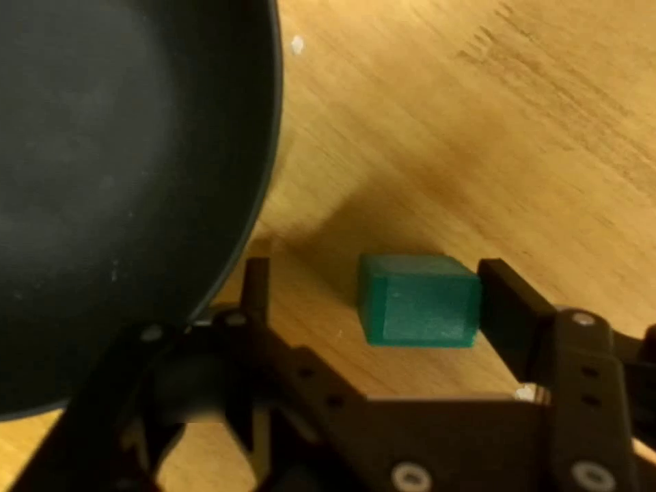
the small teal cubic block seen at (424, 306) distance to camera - 0.16 m
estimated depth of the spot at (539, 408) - 0.10 m
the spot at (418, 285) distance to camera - 0.15 m
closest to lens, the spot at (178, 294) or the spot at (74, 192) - The spot at (178, 294)
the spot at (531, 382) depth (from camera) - 0.14 m
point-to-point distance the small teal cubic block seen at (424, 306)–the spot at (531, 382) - 0.03 m
